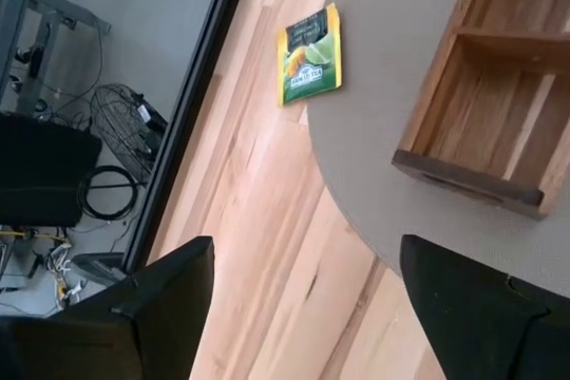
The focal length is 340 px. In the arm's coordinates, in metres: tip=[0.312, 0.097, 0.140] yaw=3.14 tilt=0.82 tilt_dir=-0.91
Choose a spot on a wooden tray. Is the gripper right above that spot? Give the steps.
Wooden tray: at (516, 86)
Spot straight below the gripper: (417, 269)
Offset right in the image ≈ 0.072 m
Offset up in the image ≈ 0.105 m
Image right, in the arm's axes = (cos(yaw), sin(yaw)) = (cos(3.14), sin(3.14)) = (-1.000, 0.002)
Image up, in the arm's axes = (-sin(yaw), cos(yaw)) = (-0.002, -1.000)
Move = offset right × image right + offset up × image up = 0.072 × (-1.000, 0.002) + 0.105 × (-0.002, -1.000) = (-0.072, -0.105) m
New position = tip + move = (0.312, 0.097) + (-0.072, -0.105) = (0.240, -0.008) m
Length of the move = √((-0.072)² + (-0.105)²) = 0.127 m
Lined up (within 0.02 m)? 0.127 ≥ 0.02, so no
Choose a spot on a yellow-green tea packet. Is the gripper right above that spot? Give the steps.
Yellow-green tea packet: at (310, 54)
Spot straight below the gripper: (417, 269)
Offset right in the image ≈ -0.064 m
Offset up in the image ≈ 0.182 m
Image right, in the arm's axes = (cos(yaw), sin(yaw)) = (cos(3.14), sin(3.14)) = (-1.000, 0.002)
Image up, in the arm's axes = (-sin(yaw), cos(yaw)) = (-0.002, -1.000)
Move = offset right × image right + offset up × image up = -0.064 × (-1.000, 0.002) + 0.182 × (-0.002, -1.000) = (0.064, -0.182) m
New position = tip + move = (0.312, 0.097) + (0.064, -0.182) = (0.376, -0.085) m
Length of the move = √(0.064² + (-0.182)²) = 0.193 m
Lined up (within 0.02 m)? 0.193 ≥ 0.02, so no
